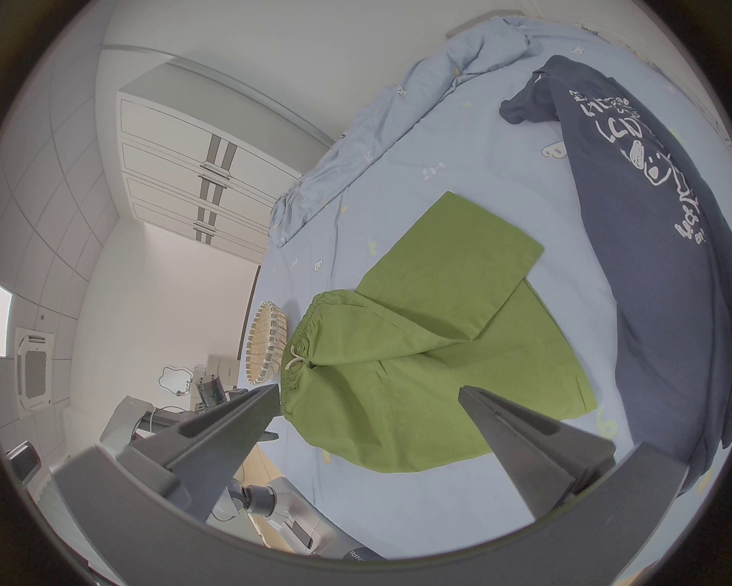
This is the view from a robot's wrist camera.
- Which one is farther, camera-wise: the point at (511, 243) or the point at (267, 257)?
- the point at (267, 257)
- Which one is farther, camera-wise: the point at (219, 258) or the point at (544, 330)?
- the point at (219, 258)
- Which one is farther, camera-wise: the point at (268, 369) or the point at (532, 235)?
- the point at (268, 369)
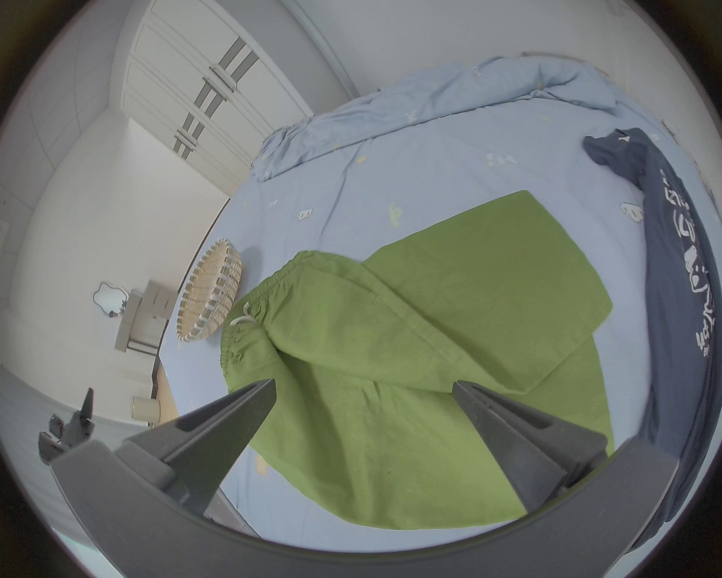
- Which one is farther, camera-wise: the point at (430, 197) or the point at (307, 236)?
- the point at (307, 236)
- Which one is farther, camera-wise: the point at (260, 257) or the point at (393, 399)?
- the point at (260, 257)
- Which one is farther, camera-wise: the point at (301, 444) or the point at (186, 335)?
- the point at (186, 335)
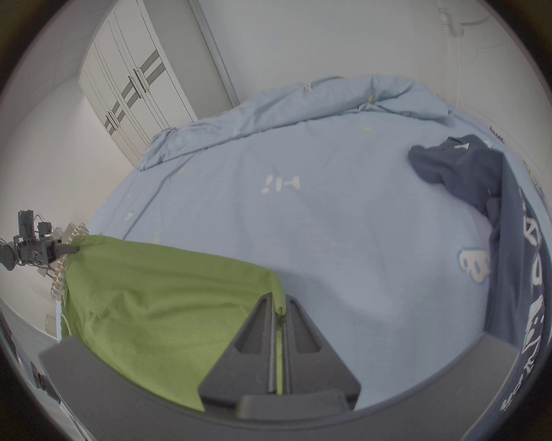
- Which one is farther, camera-wise: the point at (179, 198) or the point at (219, 305)?
- the point at (179, 198)
- Which one is farther, camera-wise: the point at (212, 251) or the point at (367, 321)?
- the point at (212, 251)
- Which one is farther, camera-wise: the point at (335, 185) or the point at (184, 318)?
- the point at (335, 185)
